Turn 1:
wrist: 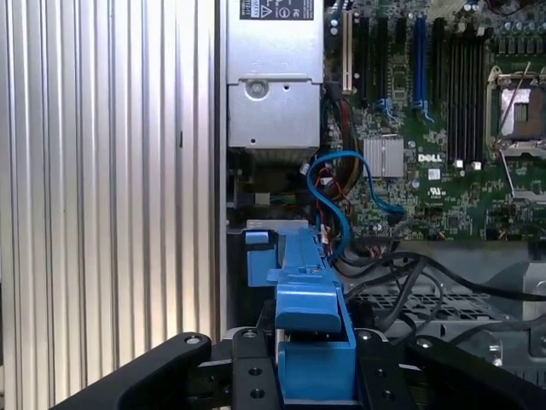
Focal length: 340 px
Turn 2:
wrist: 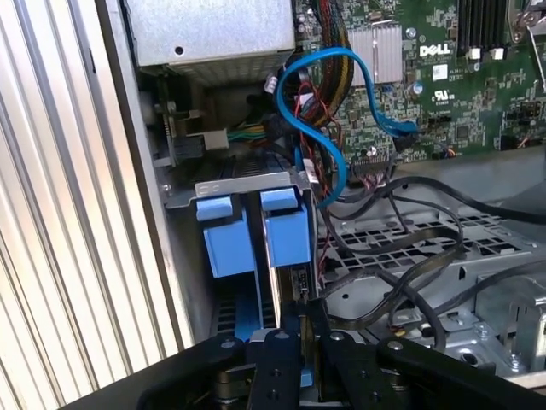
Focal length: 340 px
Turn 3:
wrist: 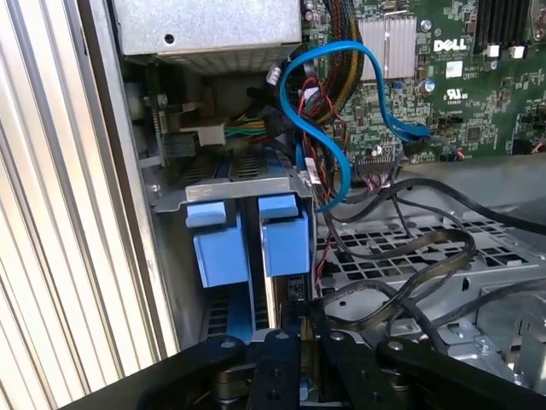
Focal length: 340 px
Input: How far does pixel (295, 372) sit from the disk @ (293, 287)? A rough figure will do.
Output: The distance is about 3 in.
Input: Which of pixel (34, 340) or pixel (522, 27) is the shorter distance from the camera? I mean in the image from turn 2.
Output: I'd say pixel (522, 27).
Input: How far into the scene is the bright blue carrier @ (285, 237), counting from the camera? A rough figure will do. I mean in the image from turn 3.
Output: I'd say 6 in.
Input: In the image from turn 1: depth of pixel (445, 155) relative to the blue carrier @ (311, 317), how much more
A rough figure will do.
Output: Pixel (445, 155) is farther by 11 in.
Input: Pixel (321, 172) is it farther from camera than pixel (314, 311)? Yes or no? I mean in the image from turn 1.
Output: yes
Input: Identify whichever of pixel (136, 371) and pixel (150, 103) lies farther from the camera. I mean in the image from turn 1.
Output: Looks like pixel (150, 103).
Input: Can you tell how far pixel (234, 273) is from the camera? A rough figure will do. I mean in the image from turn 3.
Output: Close to 6 in.
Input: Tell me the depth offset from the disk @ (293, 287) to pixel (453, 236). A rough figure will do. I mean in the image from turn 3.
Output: Just about 4 in.
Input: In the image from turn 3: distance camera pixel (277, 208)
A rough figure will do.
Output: It's about 6 in away.
